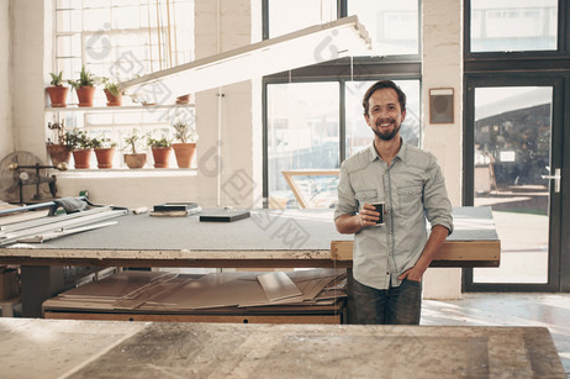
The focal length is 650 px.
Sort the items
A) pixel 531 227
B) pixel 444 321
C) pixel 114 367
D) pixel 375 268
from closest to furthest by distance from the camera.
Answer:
pixel 114 367
pixel 375 268
pixel 444 321
pixel 531 227

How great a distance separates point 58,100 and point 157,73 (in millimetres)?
3663

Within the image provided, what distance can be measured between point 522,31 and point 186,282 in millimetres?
4544

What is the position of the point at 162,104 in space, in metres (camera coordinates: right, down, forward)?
(-1.24, -0.86, 6.50)

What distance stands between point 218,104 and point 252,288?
10.7 feet

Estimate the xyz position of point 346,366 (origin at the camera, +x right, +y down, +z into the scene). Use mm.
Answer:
(148, 429, 1587)

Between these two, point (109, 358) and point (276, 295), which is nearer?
point (109, 358)

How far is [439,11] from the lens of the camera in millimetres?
6159

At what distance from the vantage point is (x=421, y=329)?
1.91 meters

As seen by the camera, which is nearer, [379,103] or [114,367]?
[114,367]

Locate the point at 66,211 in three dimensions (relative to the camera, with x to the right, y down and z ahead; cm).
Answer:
(-141, 14, 412)

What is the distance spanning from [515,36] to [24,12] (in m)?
4.88

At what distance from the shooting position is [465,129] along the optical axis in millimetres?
6520

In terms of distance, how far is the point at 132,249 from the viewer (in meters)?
3.02

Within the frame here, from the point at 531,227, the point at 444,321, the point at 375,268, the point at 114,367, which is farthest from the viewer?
the point at 531,227

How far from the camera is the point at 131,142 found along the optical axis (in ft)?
21.4

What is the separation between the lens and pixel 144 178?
21.1ft

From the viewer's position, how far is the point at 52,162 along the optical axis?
655cm

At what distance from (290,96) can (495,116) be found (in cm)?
204

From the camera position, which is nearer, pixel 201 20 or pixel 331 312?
pixel 331 312

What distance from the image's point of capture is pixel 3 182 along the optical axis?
247 inches

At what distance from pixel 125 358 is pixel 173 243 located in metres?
1.53

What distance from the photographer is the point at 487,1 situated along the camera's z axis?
643 cm
